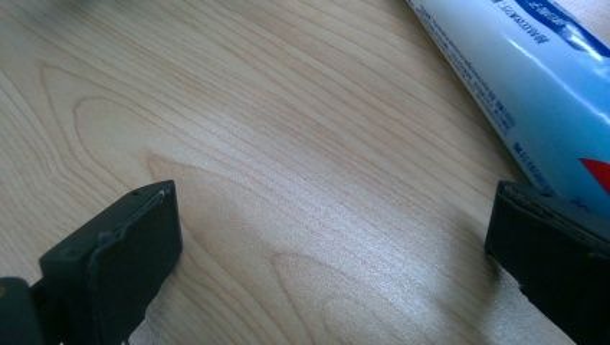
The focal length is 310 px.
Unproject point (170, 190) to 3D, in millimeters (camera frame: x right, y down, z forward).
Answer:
(-34, 5, 80)

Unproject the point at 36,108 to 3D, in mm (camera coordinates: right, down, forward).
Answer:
(-105, -25, 121)

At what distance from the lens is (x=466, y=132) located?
11.7 centimetres

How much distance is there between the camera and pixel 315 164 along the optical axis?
0.111 meters

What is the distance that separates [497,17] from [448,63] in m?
0.027

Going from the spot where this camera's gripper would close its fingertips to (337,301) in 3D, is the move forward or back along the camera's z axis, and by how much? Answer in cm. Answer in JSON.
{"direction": "back", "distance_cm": 2.1}

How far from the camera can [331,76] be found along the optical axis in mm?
129

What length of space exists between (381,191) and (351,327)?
0.043 metres

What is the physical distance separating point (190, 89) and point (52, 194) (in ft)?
0.199

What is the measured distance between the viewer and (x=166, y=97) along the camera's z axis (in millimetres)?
124

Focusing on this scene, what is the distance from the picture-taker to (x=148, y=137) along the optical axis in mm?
116

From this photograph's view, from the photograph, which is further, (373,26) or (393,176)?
(373,26)

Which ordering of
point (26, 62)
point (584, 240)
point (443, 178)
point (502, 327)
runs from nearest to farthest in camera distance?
1. point (584, 240)
2. point (502, 327)
3. point (443, 178)
4. point (26, 62)

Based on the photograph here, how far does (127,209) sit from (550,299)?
9.2 cm

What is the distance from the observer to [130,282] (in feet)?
0.212

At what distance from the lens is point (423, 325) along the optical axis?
8.8cm

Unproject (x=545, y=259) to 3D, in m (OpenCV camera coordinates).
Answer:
(0.050, 0.018, 0.065)

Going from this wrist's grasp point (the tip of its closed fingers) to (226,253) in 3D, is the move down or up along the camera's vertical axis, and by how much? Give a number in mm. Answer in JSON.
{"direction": "down", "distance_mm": 19}

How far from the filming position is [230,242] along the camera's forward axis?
3.88 inches

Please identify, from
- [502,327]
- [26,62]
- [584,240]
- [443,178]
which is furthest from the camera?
[26,62]

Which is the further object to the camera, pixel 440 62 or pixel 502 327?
pixel 440 62

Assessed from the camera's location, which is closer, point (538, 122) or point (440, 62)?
point (538, 122)

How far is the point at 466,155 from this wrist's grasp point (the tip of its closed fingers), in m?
0.052

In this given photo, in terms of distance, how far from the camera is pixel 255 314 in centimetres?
9.0

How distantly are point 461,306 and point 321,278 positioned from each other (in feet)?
0.136

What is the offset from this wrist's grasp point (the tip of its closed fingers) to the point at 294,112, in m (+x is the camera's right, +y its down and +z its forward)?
(-0.013, -0.029, 0.009)

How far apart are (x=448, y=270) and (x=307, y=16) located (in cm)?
12.2
